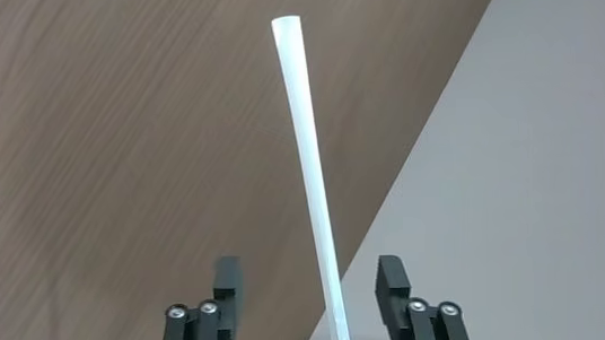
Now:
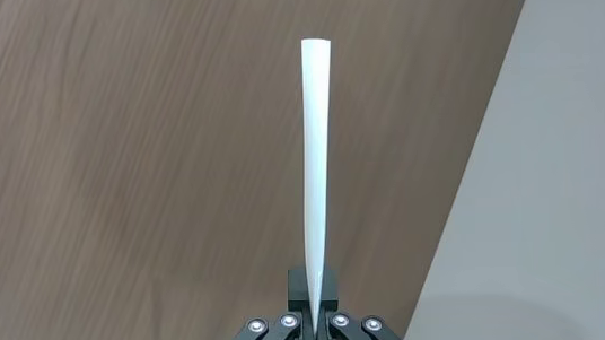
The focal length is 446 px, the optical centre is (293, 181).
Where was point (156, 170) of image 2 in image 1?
[90, 168]
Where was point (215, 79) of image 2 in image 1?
[168, 90]
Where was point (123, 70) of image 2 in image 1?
[80, 62]
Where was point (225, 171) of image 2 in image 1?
[158, 181]
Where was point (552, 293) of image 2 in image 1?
hidden
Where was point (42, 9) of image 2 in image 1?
out of view
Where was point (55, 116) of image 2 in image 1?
out of view
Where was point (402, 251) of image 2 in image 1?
[307, 286]
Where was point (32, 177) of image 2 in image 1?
out of view
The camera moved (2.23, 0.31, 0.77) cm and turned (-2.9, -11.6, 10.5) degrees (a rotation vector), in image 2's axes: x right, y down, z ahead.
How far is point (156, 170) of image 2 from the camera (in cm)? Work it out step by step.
In image 1: (90, 168)
Lens distortion: small
Without the rotation = (90, 168) rotated by (2.9, 11.6, -10.5) degrees = (189, 174)
Shift in x = 189 - 156 = 33 px
Pixels from centre = 189 - 293 = -104 px
Depth = (focal length * move right - pixels from centre * move ahead) / shift = (446 * 2.23 - (-104) * 0.77) / 33 = (994.58 - (-80.08)) / 33 = 1074.66 / 33 = 32.6 cm
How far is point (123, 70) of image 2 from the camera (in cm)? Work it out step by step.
In image 1: (80, 62)
Lens distortion: small
Without the rotation = (80, 62) rotated by (2.9, 11.6, -10.5) degrees = (162, 78)
Shift in x = 162 - 123 = 39 px
Pixels from centre = 162 - 293 = -131 px
Depth = (focal length * move right - pixels from centre * move ahead) / shift = (446 * 2.23 - (-131) * 0.77) / 39 = (994.58 - (-100.87)) / 39 = 1095.45 / 39 = 28.1 cm
